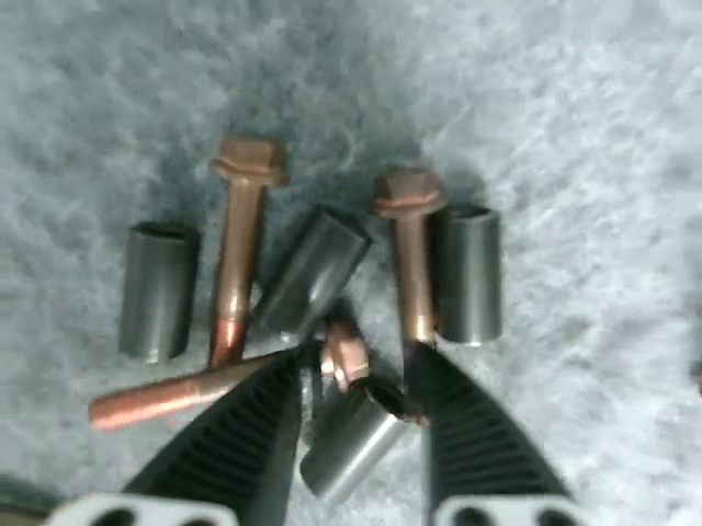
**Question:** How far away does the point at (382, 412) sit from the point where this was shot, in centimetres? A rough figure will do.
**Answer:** Around 14 cm.

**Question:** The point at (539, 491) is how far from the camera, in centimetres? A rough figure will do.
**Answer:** Around 8 cm.

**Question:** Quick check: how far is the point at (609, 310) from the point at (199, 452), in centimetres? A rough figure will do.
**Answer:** Around 12 cm.

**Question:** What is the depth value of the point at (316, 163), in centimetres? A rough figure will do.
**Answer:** Around 14 cm.

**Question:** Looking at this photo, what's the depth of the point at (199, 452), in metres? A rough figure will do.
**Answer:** Around 0.09 m.

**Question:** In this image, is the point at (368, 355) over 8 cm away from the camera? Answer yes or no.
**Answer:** Yes.

